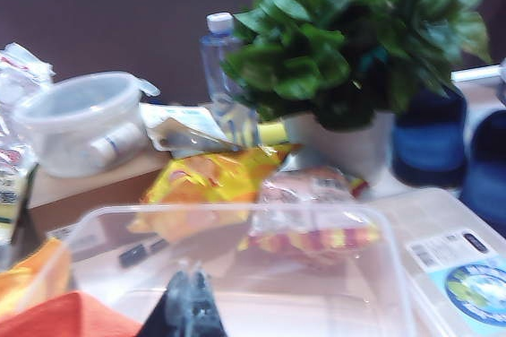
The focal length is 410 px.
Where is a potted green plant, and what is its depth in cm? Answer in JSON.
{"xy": [354, 55], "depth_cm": 39.4}
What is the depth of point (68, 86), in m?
0.585
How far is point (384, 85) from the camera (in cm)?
41.8
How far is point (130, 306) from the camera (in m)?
0.420
